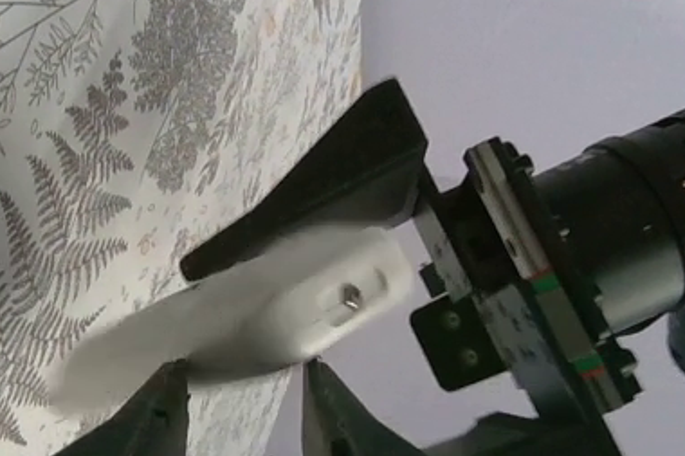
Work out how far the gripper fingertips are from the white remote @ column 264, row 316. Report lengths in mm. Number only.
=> 13
